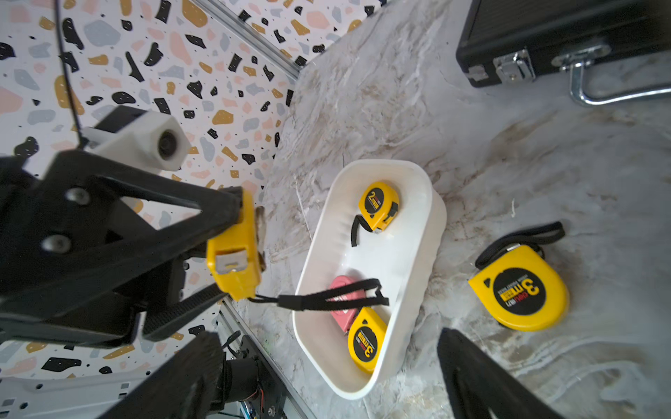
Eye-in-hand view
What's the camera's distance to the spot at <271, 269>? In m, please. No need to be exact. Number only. 0.55
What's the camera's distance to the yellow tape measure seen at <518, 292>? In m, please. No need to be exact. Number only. 0.19
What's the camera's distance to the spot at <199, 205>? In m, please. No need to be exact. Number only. 0.11
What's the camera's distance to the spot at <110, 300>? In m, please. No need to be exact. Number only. 0.13
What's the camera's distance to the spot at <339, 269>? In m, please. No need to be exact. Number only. 0.38
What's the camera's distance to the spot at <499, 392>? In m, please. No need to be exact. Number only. 0.06
